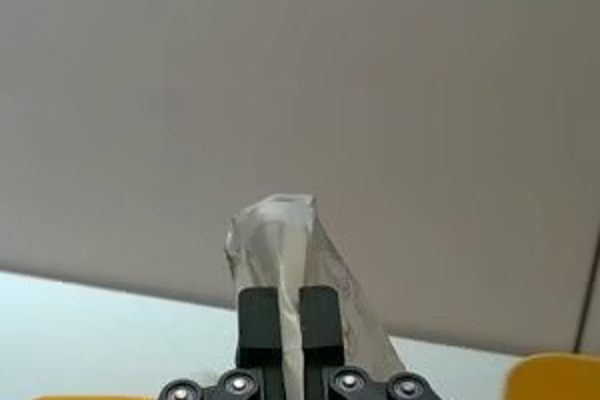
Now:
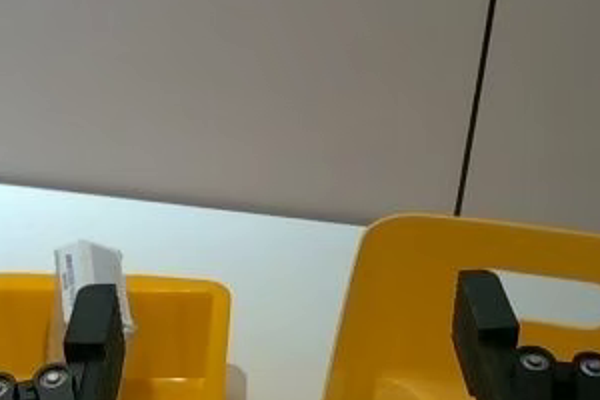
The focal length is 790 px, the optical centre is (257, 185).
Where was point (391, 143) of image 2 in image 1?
[513, 263]
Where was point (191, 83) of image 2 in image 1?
[303, 194]
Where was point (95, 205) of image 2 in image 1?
[197, 315]
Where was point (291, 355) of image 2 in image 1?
out of view
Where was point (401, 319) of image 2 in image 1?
out of view
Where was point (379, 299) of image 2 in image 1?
out of view
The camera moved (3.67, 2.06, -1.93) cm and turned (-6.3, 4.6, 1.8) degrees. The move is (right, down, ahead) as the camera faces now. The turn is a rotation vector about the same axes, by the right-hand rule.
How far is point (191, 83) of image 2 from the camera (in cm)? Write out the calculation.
In image 1: (303, 194)
Lens distortion: small
Without the rotation = (303, 194) rotated by (6.3, -4.6, -1.8) degrees = (238, 106)
Parallax in x = 238 - 191 = 47 px
Pixels from centre = 238 - 257 = -19 px
Depth = (focal length × move right - pixels from centre × move ahead) / parallax = (790 × 3.67 - (-19) × (-1.93)) / 47 = (2899.3 - 36.67) / 47 = 2862.63 / 47 = 60.9 cm
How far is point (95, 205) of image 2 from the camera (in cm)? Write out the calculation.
In image 1: (197, 315)
Lens distortion: small
Without the rotation = (197, 315) rotated by (6.3, -4.6, -1.8) degrees = (137, 231)
Parallax in x = 137 - 95 = 42 px
Pixels from centre = 137 - 257 = -120 px
Depth = (focal length × move right - pixels from centre × move ahead) / parallax = (790 × 3.67 - (-120) × (-1.93)) / 42 = (2899.3 - 231.6) / 42 = 2667.7 / 42 = 63.5 cm
